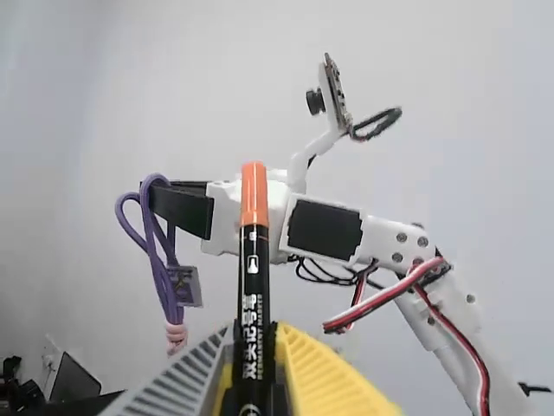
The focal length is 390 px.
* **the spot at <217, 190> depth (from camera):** 279 mm
